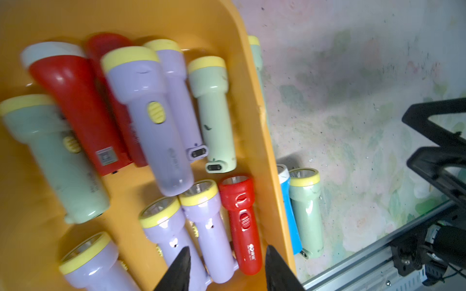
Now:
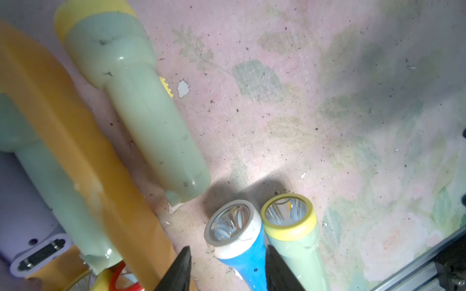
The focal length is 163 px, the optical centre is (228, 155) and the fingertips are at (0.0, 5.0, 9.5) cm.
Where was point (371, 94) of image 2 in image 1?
[353, 119]
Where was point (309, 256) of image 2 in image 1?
[314, 201]
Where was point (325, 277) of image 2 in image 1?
[321, 226]
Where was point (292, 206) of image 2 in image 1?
[304, 172]
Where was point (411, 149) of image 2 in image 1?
[376, 159]
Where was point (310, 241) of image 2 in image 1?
[316, 189]
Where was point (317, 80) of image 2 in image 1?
[324, 104]
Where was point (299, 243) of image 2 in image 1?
[309, 188]
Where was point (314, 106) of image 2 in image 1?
[321, 118]
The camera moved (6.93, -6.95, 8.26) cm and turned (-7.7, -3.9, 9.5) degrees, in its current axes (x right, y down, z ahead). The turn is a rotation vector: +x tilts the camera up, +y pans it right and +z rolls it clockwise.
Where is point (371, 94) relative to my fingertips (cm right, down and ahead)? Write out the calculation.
In image 1: (353, 119)
Lens distortion: small
With the camera's turn undone = (353, 119) rotated by (7.7, 3.9, -9.5) degrees = (368, 69)
Shift in y = 69 - 94 = -25 px
Pixels from centre = 69 - 155 = -86 px
Depth = (focal length * move down - pixels from centre * move ahead) / shift = (163 * (-6.95) - (-86) * 8.26) / (-25) = (-1132.85 - (-710.36)) / (-25) = -422.49 / (-25) = 16.9 cm
Right of the camera ≈ 14.9 cm
Down from the camera ≈ -5.9 cm
Offset = (right, down, depth) - fingertips = (14.9, -5.9, 16.9) - (0.0, 5.0, 9.5) = (14.9, -10.9, 7.4) cm
Between the fingers? no
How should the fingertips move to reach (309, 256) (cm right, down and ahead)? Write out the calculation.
In image 1: (314, 201)
Lens distortion: small
With the camera's turn undone = (314, 201) rotated by (7.7, 3.9, -9.5) degrees = (331, 164)
Shift in y = 164 - 256 = -92 px
Pixels from centre = 164 - 155 = 9 px
Depth = (focal length * move down - pixels from centre * move ahead) / shift = (163 * (-6.95) - 9 * 8.26) / (-92) = (-1132.85 - 74.34) / (-92) = -1207.19 / (-92) = 13.1 cm
Right of the camera ≈ 6.5 cm
Down from the camera ≈ 7.7 cm
Offset = (right, down, depth) - fingertips = (6.5, 7.7, 13.1) - (0.0, 5.0, 9.5) = (6.5, 2.7, 3.6) cm
Between the fingers? no
